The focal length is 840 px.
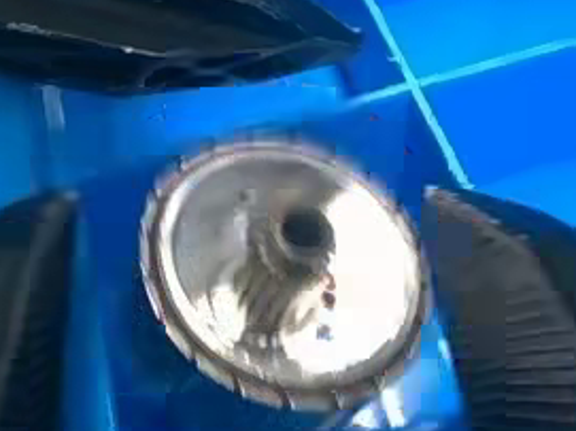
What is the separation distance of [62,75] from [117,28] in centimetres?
1.5

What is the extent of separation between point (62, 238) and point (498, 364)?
0.148 feet

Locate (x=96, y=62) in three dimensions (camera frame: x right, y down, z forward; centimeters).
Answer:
(-2.9, -2.3, 12.3)

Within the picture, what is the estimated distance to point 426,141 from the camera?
0.143 metres

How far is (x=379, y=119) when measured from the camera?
0.475 feet

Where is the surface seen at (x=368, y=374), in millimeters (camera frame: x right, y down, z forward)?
(9, 19, 108)

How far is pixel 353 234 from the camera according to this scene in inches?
4.53

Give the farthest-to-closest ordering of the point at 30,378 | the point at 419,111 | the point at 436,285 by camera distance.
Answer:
the point at 419,111, the point at 436,285, the point at 30,378

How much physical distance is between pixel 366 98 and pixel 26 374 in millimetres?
85

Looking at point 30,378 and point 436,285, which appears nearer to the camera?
point 30,378

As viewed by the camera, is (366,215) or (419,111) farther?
(419,111)

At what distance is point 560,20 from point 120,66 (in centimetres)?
11.2

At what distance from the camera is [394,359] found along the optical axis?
0.109 meters

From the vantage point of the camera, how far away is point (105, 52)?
0.391 feet

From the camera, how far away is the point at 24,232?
8.3 centimetres

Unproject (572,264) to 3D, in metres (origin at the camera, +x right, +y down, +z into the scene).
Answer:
(0.026, 0.004, 0.084)

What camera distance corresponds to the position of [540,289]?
3.20 inches

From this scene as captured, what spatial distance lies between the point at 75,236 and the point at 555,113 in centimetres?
10.1

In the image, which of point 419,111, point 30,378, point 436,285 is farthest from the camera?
point 419,111

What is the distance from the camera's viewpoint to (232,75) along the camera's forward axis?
13.3 cm

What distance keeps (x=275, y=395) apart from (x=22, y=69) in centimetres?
6.3

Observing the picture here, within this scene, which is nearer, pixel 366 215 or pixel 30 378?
pixel 30 378

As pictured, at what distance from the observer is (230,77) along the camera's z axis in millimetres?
134
